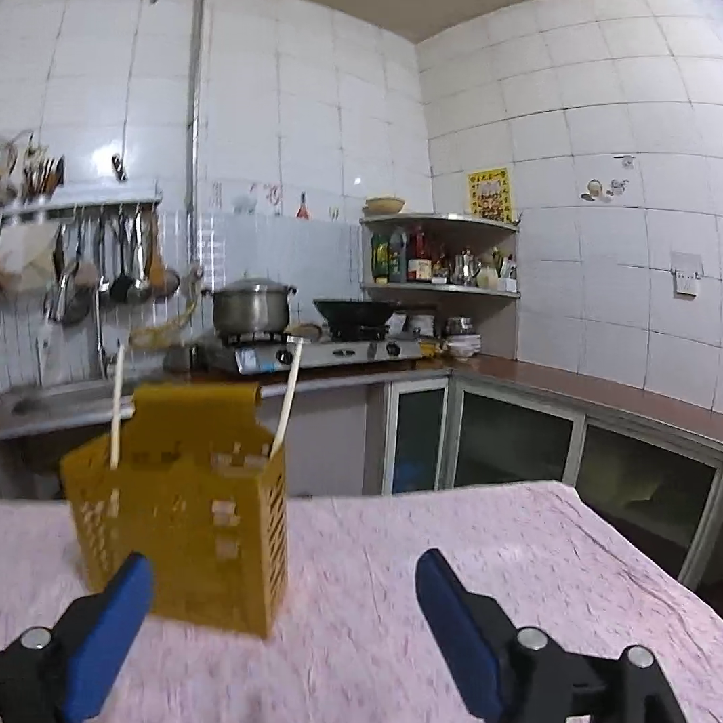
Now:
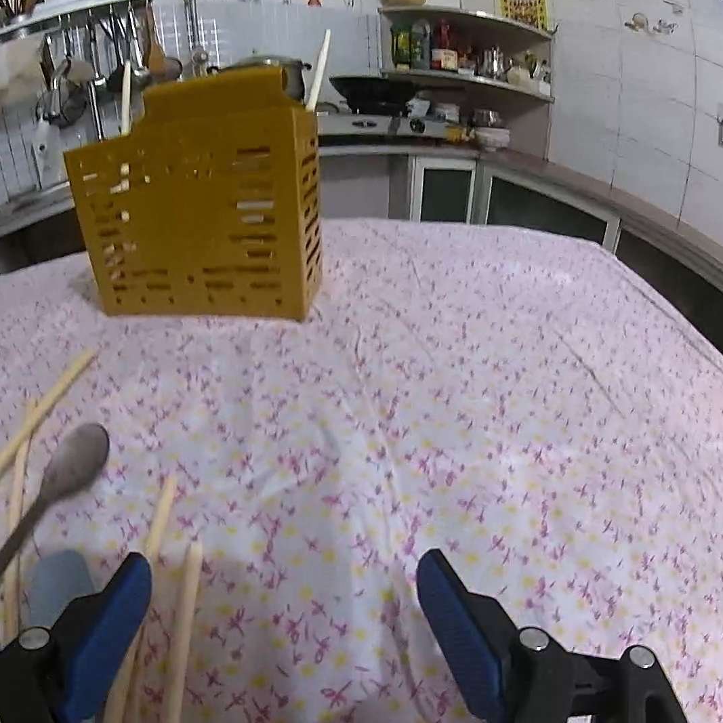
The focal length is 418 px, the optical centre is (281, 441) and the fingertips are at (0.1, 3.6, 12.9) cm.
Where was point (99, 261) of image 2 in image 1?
[91, 562]
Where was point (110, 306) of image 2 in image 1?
[99, 588]
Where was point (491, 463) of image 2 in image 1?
out of view
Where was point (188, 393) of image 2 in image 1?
[169, 713]
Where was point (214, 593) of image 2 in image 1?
out of view
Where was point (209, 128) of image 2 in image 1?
[186, 479]
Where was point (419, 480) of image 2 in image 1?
out of view
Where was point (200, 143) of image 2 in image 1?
[179, 486]
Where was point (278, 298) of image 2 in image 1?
[245, 620]
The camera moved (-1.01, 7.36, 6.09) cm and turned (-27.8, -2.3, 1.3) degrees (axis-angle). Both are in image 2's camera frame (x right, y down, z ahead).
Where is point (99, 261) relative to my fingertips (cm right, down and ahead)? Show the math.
Same point in image 1: (91, 562)
Lens distortion: too large to triangulate
Estimated depth ≈ 25.1 cm
Right of the camera ≈ -12.7 cm
Down from the camera ≈ -12.5 cm
From the fingertips = (right, down, depth) - fingertips = (-12.7, -12.5, 25.1) - (0.1, 3.6, 12.9) = (-12.8, -16.1, 12.2) cm
If I closed now, would that point be between the fingertips? no
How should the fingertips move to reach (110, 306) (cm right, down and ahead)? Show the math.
Same point in image 1: (99, 588)
Lens distortion: too large to triangulate
Estimated depth ≈ 27.6 cm
Right of the camera ≈ -12.5 cm
Down from the camera ≈ -9.9 cm
From the fingertips = (right, down, depth) - fingertips = (-12.5, -9.9, 27.6) - (0.1, 3.6, 12.9) = (-12.6, -13.5, 14.7) cm
If I closed now, would that point be between the fingertips? no
